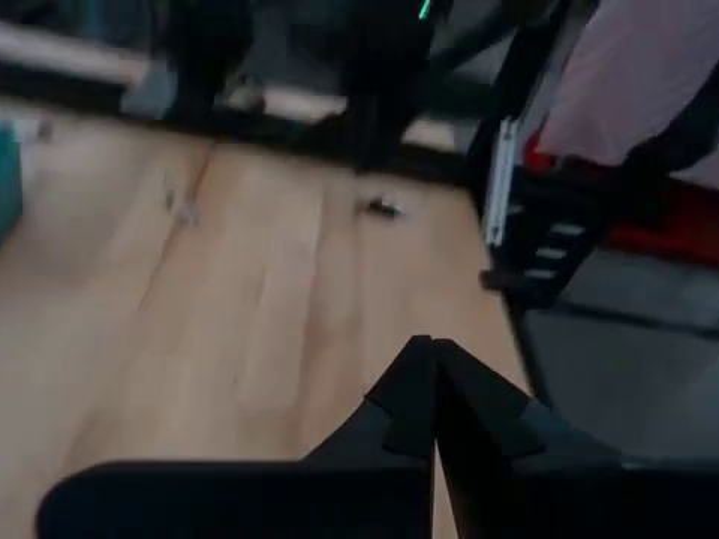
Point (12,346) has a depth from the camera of 34.9 centimeters.
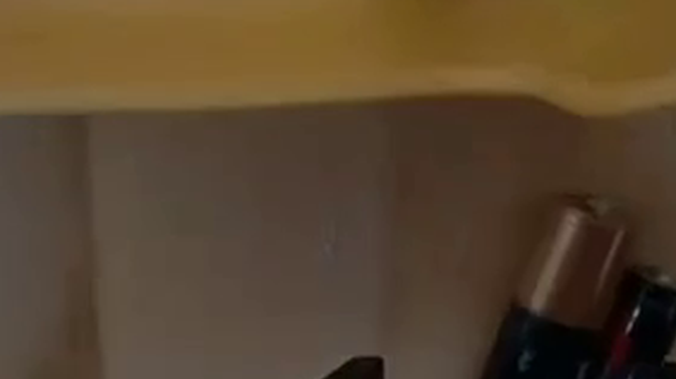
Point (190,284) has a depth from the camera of 12.6 centimeters.
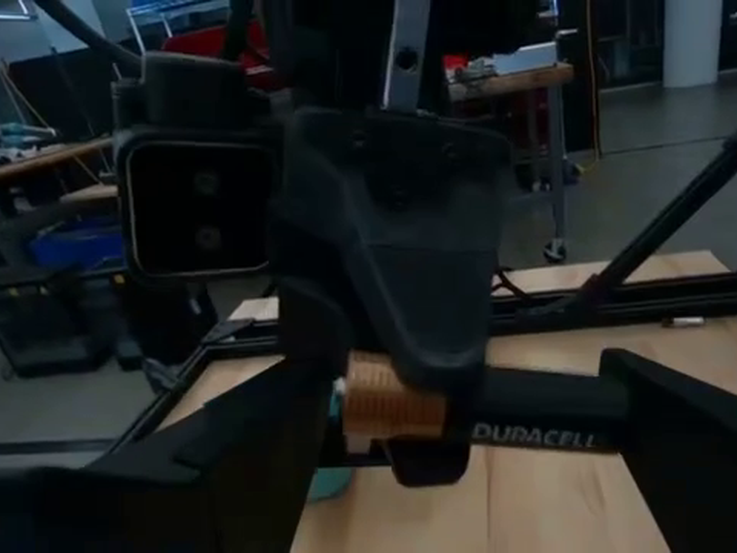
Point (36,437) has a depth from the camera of 224.7 centimeters.
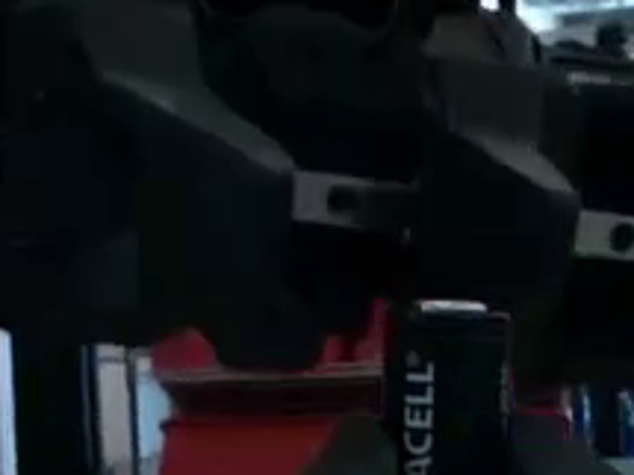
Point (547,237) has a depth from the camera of 12.4 centimeters.
